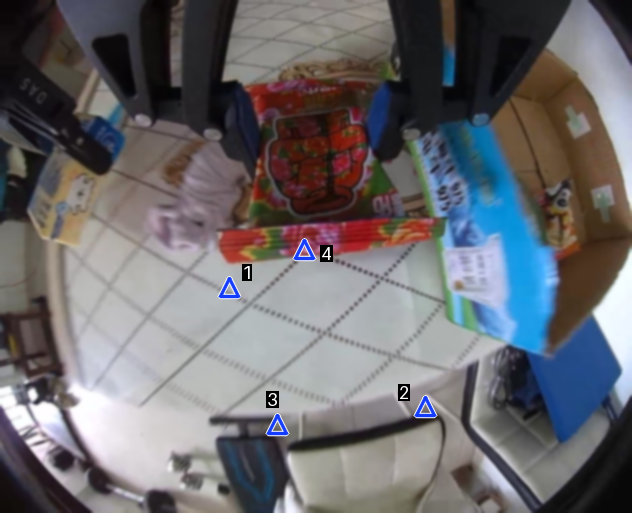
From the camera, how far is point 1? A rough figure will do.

0.16 metres

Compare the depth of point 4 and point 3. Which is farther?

Point 3

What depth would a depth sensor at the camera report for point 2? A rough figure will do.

0.78 metres

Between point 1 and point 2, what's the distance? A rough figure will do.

1.07 metres

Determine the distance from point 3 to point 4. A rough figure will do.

1.02 metres

